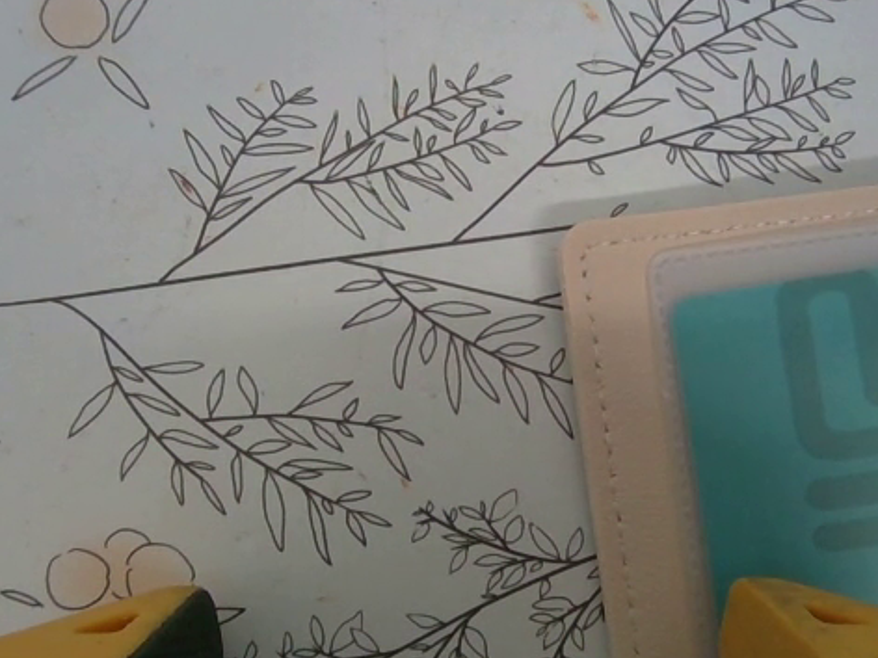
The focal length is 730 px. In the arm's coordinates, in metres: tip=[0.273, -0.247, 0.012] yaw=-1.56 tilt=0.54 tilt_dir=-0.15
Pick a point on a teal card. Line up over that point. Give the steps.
Teal card: at (852, 441)
Spot straight below the gripper: (464, 609)
Error right in the picture ≈ 0.052 m
Error up in the picture ≈ 0.021 m
Picture right, in the arm's axes = (cos(yaw), sin(yaw)) = (cos(-1.56), sin(-1.56)) = (0.011, -1.000)
Picture up, in the arm's axes = (-sin(yaw), cos(yaw)) = (1.000, 0.011)
Move = error right × picture right + error up × picture up = 0.052 × (0.011, -1.000) + 0.021 × (1.000, 0.011) = (0.022, -0.052) m
New position = tip + move = (0.273, -0.247) + (0.022, -0.052) = (0.295, -0.299) m
Distance to move = √(0.022² + (-0.052)²) = 0.056 m
Lined up before the move (within 0.02 m)? 0.056 ≥ 0.02, so no
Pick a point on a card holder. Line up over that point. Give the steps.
Card holder: at (607, 460)
Spot straight below the gripper: (464, 609)
Error right in the picture ≈ 0.019 m
Error up in the picture ≈ 0.020 m
Picture right, in the arm's axes = (cos(yaw), sin(yaw)) = (cos(-1.56), sin(-1.56)) = (0.011, -1.000)
Picture up, in the arm's axes = (-sin(yaw), cos(yaw)) = (1.000, 0.011)
Move = error right × picture right + error up × picture up = 0.019 × (0.011, -1.000) + 0.020 × (1.000, 0.011) = (0.020, -0.019) m
New position = tip + move = (0.273, -0.247) + (0.020, -0.019) = (0.293, -0.266) m
Distance to move = √(0.020² + (-0.019)²) = 0.028 m
Lined up before the move (within 0.02 m)? 0.028 ≥ 0.02, so no
